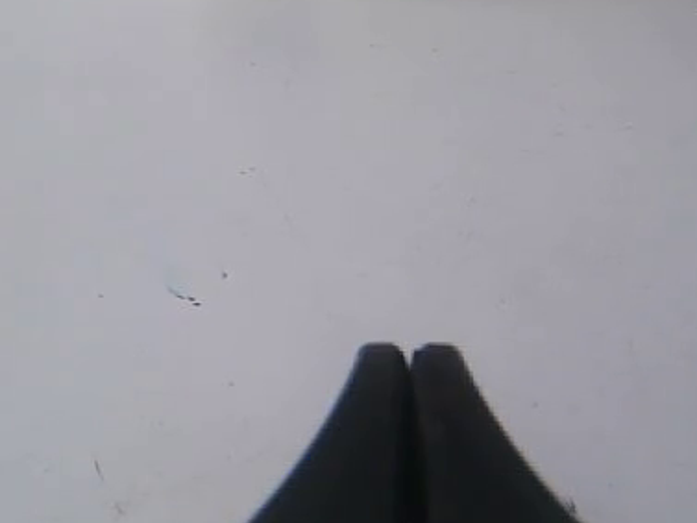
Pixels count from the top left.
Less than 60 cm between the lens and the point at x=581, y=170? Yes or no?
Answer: Yes
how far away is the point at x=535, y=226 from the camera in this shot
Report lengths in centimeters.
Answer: Approx. 35.7 cm
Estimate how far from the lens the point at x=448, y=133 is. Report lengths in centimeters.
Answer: Approx. 40.0 cm
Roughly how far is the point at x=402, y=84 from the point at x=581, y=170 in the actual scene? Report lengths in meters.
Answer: Approx. 0.100 m
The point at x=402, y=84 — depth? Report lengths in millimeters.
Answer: Approx. 429 mm
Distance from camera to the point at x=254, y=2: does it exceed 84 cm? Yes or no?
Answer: No
